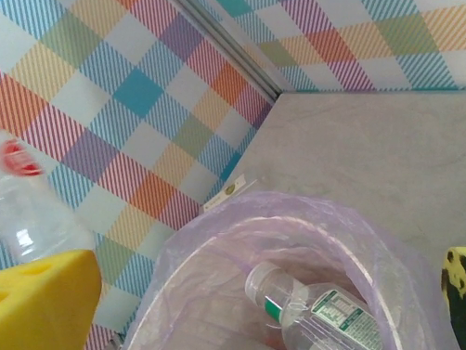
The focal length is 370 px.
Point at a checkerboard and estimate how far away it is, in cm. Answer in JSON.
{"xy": [135, 114], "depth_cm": 83.9}
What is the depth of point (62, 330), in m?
0.08
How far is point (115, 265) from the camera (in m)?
0.84
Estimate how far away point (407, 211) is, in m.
0.56
